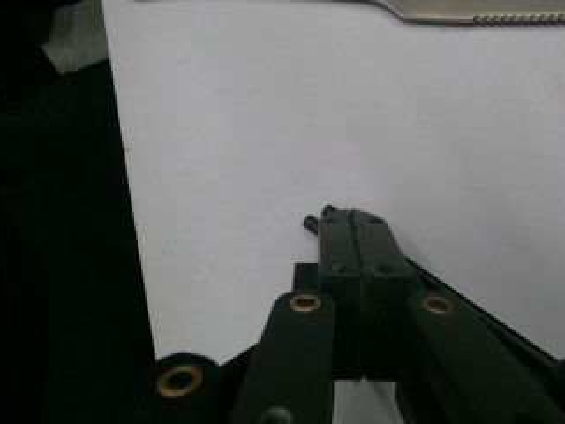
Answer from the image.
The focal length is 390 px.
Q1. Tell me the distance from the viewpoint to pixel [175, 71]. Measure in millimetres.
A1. 164 millimetres

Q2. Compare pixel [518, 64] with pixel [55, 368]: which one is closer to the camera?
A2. pixel [518, 64]

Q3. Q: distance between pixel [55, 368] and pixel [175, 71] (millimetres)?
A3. 147 millimetres

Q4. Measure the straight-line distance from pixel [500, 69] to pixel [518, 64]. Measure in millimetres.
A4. 6 millimetres

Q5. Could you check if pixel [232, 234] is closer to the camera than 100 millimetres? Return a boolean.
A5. false

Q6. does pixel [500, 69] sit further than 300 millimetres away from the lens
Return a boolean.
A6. false

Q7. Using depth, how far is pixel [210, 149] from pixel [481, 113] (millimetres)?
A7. 93 millimetres

